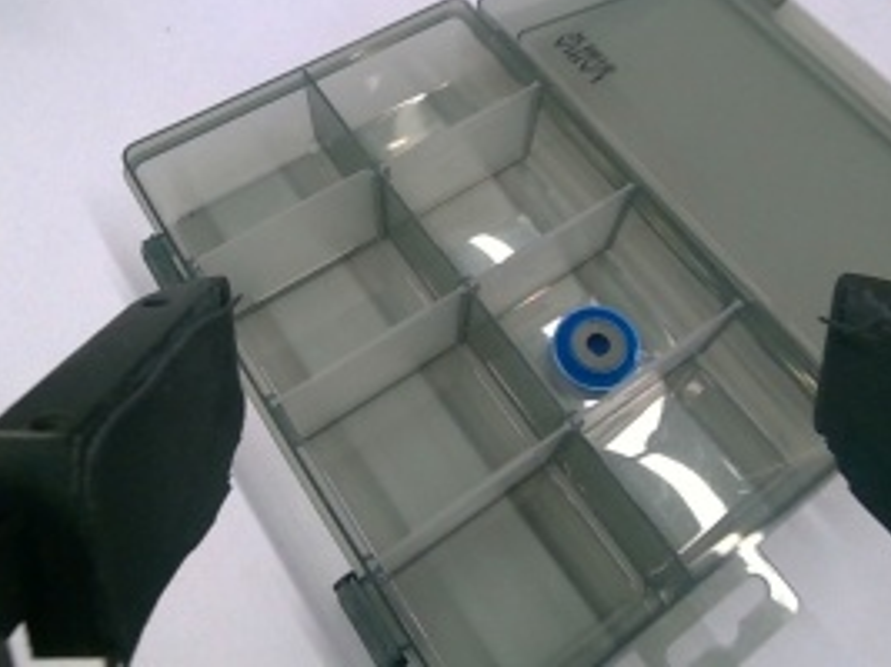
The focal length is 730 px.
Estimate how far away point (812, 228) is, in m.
0.266
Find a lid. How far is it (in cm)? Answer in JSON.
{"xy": [805, 171], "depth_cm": 27.8}
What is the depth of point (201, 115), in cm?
23.4
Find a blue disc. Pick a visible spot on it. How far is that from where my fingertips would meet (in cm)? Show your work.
Where the fingertips would meet: pixel (520, 308), depth ≈ 11.2 cm
Blue disc: pixel (595, 338), depth ≈ 24.1 cm
Forward = object depth − fingertip depth = 24.1 − 11.2 = 12.9 cm
Right of the fingertips ≈ 3.5 cm
Down from the fingertips ≈ 1.7 cm
Total distance = √(forward² + right² + down²) = √(12.9² + 3.5² + 1.7²) = 13.5 cm
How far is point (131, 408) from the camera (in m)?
0.067
